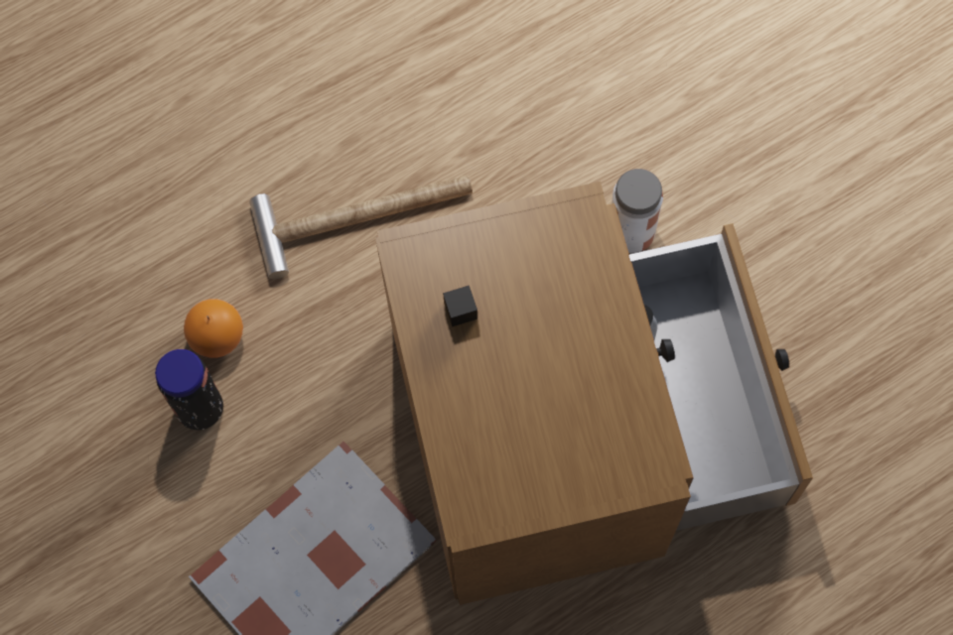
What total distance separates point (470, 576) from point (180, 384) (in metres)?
0.409

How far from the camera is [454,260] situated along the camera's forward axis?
72.25 inches

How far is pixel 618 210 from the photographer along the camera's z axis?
2053 millimetres

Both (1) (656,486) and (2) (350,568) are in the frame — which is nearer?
(1) (656,486)

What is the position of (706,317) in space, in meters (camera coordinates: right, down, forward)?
(0.290, -0.001, 2.109)

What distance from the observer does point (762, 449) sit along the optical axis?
2.045 meters

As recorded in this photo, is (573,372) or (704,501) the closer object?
(573,372)

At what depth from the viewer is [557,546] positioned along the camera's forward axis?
1817mm

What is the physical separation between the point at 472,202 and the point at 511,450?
0.518m

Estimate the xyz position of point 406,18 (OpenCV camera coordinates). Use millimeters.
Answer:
(-96, -409, 2282)

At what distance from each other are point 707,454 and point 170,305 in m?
0.707

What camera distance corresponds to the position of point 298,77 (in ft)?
7.394

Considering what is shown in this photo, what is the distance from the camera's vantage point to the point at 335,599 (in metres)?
2.002

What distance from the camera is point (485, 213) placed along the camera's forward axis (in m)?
1.853

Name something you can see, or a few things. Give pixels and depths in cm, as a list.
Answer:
- hammer (340, 217): 215.6 cm
- jar (189, 389): 194.9 cm

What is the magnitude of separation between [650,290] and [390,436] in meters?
0.378

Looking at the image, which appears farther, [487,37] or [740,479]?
[487,37]

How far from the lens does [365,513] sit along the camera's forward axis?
2037 millimetres
